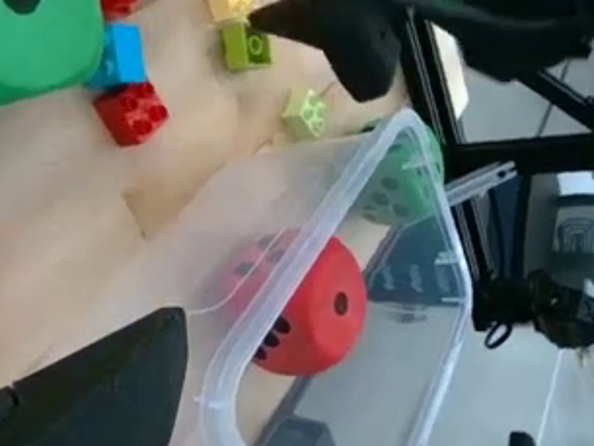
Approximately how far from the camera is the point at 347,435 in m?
0.46

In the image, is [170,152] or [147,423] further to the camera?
[170,152]

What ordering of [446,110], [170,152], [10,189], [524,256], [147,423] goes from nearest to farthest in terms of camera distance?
[147,423] → [10,189] → [170,152] → [446,110] → [524,256]

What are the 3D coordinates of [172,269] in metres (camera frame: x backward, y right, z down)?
(-0.418, -0.080, 0.030)

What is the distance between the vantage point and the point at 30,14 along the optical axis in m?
0.26

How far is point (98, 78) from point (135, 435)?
0.31 m

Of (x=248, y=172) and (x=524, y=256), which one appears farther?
(x=524, y=256)

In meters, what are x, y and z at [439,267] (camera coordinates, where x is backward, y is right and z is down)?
(-0.474, 0.109, 0.034)

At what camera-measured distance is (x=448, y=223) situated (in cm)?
45.2

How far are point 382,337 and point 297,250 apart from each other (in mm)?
232

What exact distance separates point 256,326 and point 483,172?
1.757ft

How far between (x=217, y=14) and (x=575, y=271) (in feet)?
7.01

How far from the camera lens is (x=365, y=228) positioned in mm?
495

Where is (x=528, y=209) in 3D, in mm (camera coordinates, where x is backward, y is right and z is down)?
(-2108, 796, -47)

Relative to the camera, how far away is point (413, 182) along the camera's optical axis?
1.438ft

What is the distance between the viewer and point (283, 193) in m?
0.40

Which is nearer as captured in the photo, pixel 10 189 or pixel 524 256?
pixel 10 189

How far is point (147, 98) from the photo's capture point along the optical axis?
39.0cm

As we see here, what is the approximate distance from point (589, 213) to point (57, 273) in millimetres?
2428

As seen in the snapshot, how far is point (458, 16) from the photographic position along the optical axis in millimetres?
313

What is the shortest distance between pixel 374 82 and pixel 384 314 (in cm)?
22.5

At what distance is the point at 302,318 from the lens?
0.42 meters

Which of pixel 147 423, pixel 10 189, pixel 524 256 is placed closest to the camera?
pixel 147 423
